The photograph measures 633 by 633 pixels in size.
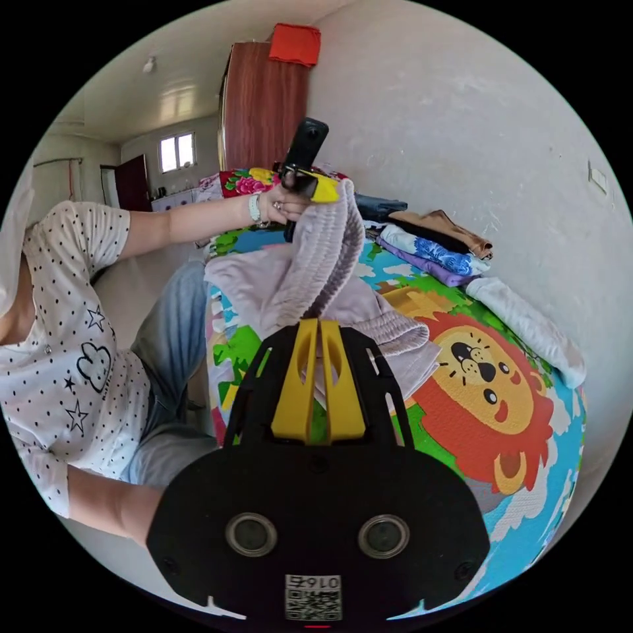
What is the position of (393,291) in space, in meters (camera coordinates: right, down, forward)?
(0.239, -0.104, 0.568)

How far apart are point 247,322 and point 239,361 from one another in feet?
0.37

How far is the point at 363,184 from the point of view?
1.25 meters

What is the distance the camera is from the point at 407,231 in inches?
29.67

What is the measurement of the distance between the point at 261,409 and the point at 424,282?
0.74m

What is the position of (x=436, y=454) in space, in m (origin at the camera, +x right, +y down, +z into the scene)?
(0.180, 0.201, 0.207)

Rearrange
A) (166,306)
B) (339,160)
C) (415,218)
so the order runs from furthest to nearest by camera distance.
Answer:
1. (339,160)
2. (415,218)
3. (166,306)

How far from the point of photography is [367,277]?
24.90 inches

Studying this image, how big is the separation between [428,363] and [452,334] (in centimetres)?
18.5

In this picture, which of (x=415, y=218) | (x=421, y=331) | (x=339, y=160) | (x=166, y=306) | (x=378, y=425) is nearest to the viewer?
(x=378, y=425)

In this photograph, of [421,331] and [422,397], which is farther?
[421,331]

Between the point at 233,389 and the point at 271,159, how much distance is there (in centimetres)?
219.7

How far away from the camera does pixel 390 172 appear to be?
3.345 feet

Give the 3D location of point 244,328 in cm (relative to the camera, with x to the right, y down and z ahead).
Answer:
(-17.5, 1.1, 41.1)

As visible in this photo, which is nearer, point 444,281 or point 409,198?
point 444,281

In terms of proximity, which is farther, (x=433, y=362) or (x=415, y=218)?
(x=415, y=218)

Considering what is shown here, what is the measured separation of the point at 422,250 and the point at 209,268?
0.81 meters

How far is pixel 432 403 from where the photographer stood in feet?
0.91

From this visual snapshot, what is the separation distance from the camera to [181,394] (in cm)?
67.1

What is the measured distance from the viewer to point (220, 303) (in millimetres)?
491

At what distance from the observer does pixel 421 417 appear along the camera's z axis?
259 mm

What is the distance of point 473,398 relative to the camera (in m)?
0.28

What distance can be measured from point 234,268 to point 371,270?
1.633ft
